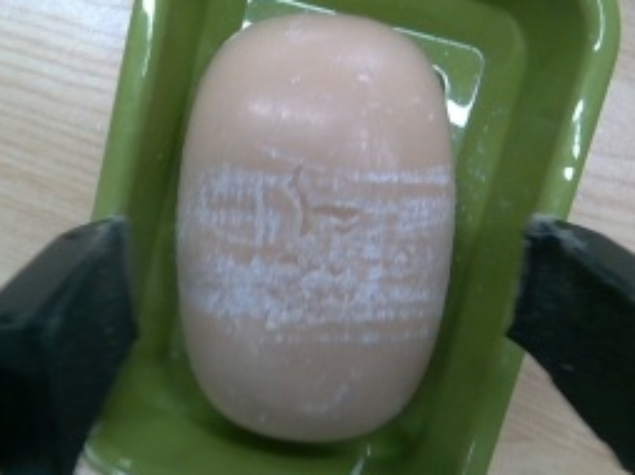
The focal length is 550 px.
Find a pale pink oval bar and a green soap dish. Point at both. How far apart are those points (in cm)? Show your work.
Pale pink oval bar: at (316, 228), depth ≈ 7.9 cm
Green soap dish: at (543, 73), depth ≈ 11.3 cm
Difference across the image ≈ 5.9 cm
Depth difference = 11.3 − 7.9 = 3.4 cm
Straight-line distance = √(difference across the image² + depth difference²) = √(5.9² + 3.4²) = 6.8 cm
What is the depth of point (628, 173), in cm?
14.2
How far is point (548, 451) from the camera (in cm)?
15.1
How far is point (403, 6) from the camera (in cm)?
12.5
